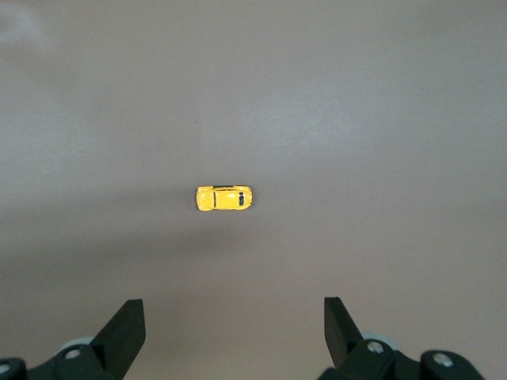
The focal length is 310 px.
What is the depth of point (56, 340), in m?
0.626
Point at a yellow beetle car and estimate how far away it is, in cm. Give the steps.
Location: (231, 197)
Opposite edges: (196, 198), (252, 197)
Size in pixels = sqrt((252 - 196)^2 + (198 - 197)^2) = 56 px
Physical size: about 10.2 cm
Distance = focal length * physical size / size in pixels = 310 * 10.2 / 56 = 56.5 cm
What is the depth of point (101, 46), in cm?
56.3
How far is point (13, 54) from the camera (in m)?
0.563
